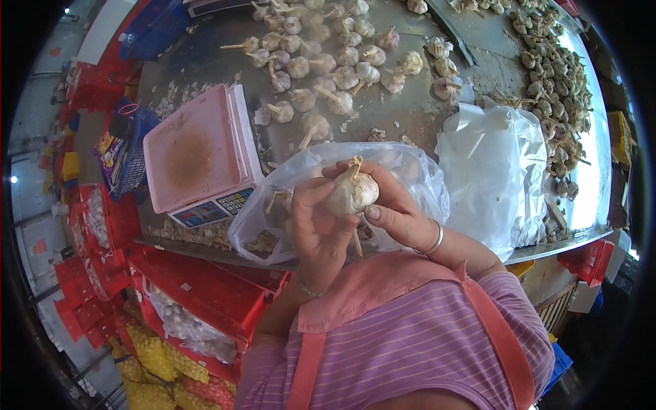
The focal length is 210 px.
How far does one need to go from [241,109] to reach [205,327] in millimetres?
652

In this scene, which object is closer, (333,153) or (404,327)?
(404,327)

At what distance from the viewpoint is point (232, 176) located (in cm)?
39.0

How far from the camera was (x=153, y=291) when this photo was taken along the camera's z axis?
613mm

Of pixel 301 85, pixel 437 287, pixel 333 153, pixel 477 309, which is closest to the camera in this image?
pixel 477 309

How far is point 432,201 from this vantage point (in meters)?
0.361

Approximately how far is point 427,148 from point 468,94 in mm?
198

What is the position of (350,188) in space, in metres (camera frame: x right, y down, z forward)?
(0.025, -0.014, 0.199)

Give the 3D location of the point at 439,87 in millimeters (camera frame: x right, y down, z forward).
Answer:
(263, -264, 371)

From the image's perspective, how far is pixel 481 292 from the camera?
0.590 ft

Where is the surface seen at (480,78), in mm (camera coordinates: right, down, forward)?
(416, -335, 367)

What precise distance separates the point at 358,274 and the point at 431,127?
372 millimetres

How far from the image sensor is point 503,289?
0.182 m

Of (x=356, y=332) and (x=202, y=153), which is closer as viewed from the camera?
(x=356, y=332)

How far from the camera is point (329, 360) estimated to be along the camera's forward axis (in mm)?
175

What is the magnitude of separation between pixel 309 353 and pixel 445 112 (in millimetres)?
539

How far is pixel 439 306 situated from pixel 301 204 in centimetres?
18.8

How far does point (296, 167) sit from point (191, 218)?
38.4 cm

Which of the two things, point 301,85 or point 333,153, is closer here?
point 333,153

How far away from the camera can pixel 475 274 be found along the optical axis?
0.246 meters

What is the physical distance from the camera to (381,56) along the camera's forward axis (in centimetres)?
37.9

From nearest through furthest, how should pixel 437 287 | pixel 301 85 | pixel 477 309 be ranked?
pixel 477 309 → pixel 437 287 → pixel 301 85

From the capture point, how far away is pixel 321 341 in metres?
0.196
